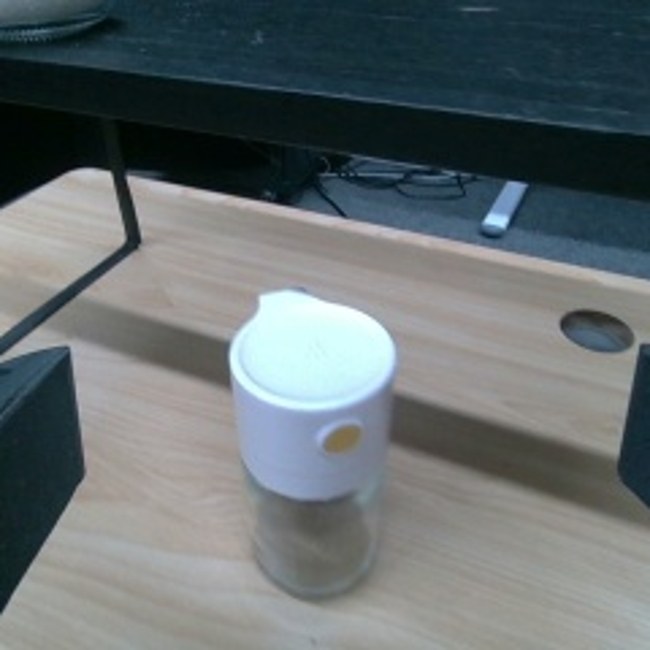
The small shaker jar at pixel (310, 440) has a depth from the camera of 18 cm.
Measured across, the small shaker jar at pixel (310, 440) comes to 5 cm.
